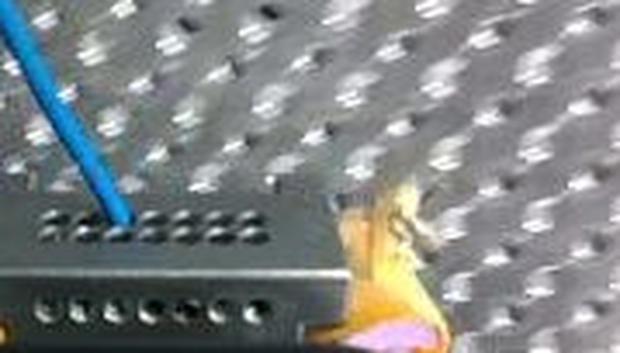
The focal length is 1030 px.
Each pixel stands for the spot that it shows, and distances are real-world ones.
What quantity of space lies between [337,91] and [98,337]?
5.72 inches

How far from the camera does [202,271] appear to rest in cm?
11.3

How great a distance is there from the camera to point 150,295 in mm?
114

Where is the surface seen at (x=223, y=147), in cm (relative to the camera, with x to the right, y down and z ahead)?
(-2.2, -0.7, 26.2)

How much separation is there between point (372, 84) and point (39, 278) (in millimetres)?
150

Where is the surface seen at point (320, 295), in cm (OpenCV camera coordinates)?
(0.1, 1.3, 11.5)

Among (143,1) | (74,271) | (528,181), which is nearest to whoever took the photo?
(74,271)

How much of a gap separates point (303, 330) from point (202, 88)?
0.14m

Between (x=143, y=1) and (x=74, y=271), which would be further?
(x=143, y=1)

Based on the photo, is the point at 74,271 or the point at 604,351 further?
the point at 604,351

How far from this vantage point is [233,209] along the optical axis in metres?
0.12

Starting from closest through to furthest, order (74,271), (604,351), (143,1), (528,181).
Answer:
(74,271) < (143,1) < (528,181) < (604,351)

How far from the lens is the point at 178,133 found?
261mm

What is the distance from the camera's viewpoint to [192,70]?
252 mm

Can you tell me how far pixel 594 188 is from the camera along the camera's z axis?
263mm

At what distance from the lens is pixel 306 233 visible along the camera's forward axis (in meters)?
0.12

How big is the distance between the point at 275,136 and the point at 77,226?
142 millimetres

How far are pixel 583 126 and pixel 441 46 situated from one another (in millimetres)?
39

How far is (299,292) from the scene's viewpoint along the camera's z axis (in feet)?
0.38

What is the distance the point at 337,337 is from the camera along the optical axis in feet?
0.38

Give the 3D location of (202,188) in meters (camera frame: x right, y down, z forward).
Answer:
(-0.028, 0.003, 0.269)

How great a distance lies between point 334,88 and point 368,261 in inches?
5.21
